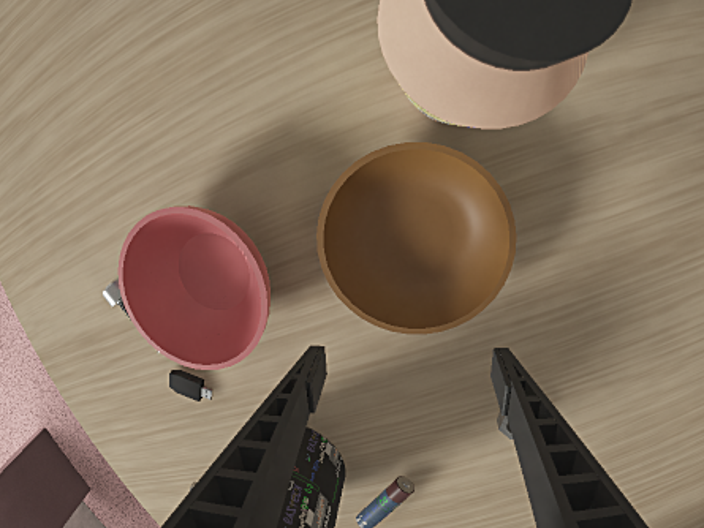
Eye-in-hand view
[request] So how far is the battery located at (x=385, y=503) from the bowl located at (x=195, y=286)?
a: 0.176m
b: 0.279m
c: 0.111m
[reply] a
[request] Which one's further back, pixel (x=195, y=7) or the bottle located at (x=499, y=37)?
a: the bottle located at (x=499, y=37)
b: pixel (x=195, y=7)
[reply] b
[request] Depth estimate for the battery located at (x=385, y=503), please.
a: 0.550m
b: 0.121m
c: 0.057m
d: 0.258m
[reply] d
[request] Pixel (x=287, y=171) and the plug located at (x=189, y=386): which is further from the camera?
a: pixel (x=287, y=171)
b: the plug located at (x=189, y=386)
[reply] b
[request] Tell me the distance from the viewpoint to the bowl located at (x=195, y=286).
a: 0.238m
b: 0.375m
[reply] a
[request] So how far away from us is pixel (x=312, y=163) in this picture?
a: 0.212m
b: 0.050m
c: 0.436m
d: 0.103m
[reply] a
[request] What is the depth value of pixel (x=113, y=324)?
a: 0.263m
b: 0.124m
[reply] a
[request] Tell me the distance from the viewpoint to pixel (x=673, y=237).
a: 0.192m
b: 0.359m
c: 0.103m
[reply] a
